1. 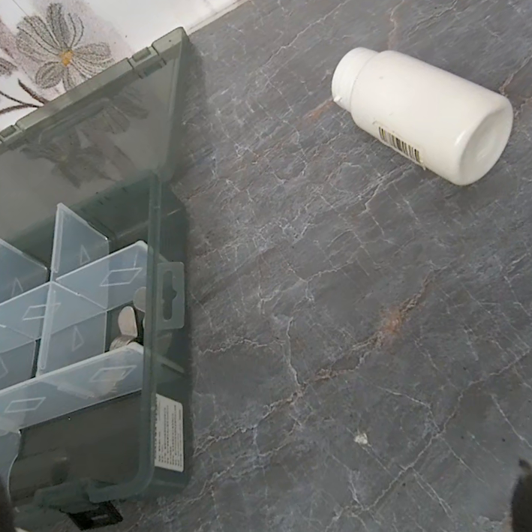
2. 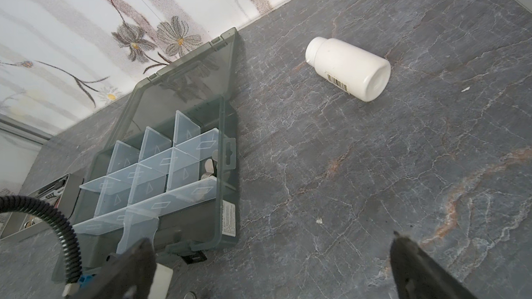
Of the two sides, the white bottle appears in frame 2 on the right.
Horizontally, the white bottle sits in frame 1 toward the right.
